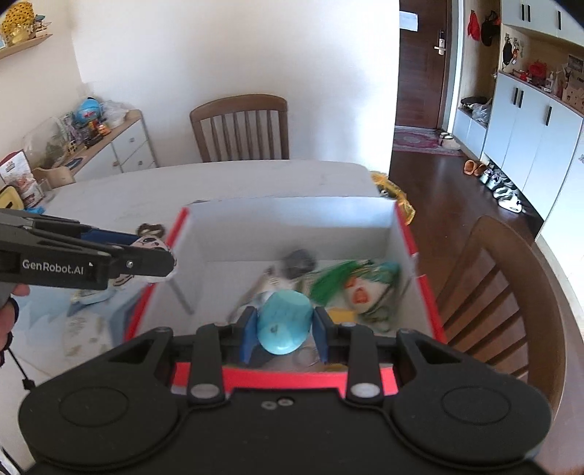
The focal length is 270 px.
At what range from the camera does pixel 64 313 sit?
0.36 metres

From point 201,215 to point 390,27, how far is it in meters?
1.18

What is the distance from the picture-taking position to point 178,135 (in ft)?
4.16

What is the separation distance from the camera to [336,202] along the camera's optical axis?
334mm

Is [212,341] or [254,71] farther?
[254,71]

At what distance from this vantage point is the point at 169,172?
66.1 centimetres

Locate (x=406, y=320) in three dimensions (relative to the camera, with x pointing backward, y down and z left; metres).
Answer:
(-0.267, 0.077, -0.130)

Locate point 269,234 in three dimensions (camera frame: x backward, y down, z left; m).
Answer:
(-0.375, -0.021, 0.023)

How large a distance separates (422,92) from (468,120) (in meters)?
0.59

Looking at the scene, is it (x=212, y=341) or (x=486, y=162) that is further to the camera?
(x=486, y=162)

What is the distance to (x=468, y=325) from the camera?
49.2cm

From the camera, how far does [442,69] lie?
6.716 ft

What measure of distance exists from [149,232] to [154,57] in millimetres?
1080

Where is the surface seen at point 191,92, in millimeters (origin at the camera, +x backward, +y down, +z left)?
(-1101, -760, 457)

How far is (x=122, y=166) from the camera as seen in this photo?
1.07 meters

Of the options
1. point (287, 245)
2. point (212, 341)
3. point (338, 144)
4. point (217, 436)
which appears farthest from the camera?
point (338, 144)

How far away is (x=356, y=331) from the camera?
9.3cm

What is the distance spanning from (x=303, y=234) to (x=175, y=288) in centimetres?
18.3

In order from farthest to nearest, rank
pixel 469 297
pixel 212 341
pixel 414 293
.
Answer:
pixel 469 297
pixel 414 293
pixel 212 341

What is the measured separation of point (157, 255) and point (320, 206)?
0.746 ft

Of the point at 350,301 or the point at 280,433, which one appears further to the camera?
the point at 350,301

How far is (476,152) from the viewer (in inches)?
79.49

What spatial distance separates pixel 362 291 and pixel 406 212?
1.07 metres
